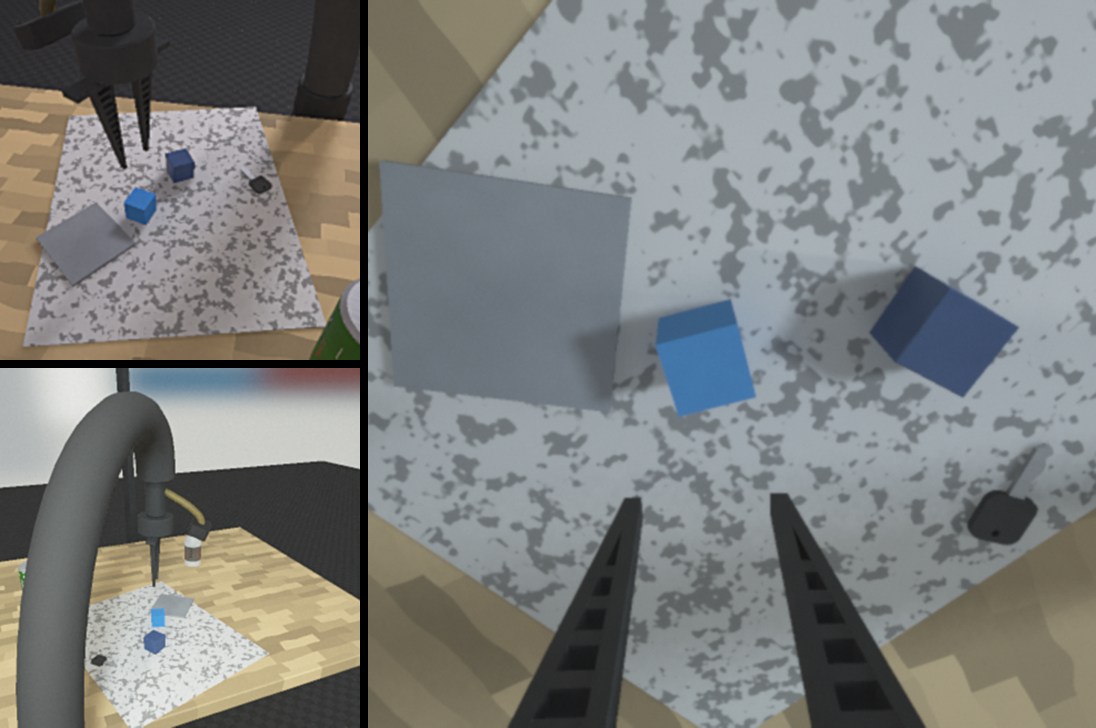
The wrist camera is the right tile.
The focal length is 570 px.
Measured in 3D, the distance from the block @ (704, 358) to pixel (1084, 341) is 15.8cm.
Measured in 3D, the distance from the tile @ (503, 285) to the key @ (1009, 506) is 23.7cm.
Measured in 3D, the distance from pixel (1045, 387) to the cube @ (940, 332) is 7.9cm.
